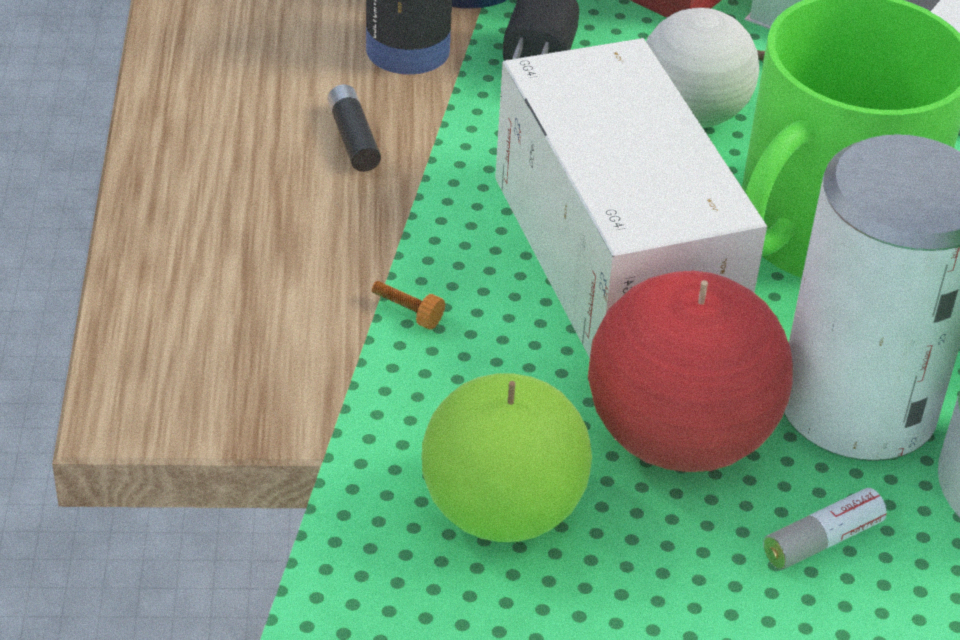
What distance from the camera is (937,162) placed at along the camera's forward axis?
75.9 cm

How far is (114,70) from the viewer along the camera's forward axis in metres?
2.483

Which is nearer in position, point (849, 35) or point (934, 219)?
point (934, 219)

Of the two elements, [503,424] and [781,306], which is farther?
[781,306]

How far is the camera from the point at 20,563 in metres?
1.912

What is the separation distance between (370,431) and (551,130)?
0.496ft

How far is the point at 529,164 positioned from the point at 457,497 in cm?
19.3

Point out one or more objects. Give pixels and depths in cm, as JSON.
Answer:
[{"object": "ball", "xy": [707, 62], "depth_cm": 92.7}, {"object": "bolt", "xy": [423, 308], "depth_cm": 84.9}]

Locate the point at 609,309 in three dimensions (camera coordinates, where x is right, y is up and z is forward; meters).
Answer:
(0.051, 0.004, 0.793)

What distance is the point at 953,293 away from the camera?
0.750 metres

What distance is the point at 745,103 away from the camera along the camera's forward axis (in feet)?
3.112

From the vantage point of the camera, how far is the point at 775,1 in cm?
102.0

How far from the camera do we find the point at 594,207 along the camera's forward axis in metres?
0.815

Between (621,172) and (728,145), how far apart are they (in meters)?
0.142

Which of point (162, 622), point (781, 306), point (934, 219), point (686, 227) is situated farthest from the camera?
point (162, 622)

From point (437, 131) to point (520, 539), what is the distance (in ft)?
0.879

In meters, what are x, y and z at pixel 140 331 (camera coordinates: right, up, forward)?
(-0.144, -0.005, 0.849)

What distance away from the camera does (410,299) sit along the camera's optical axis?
2.808ft
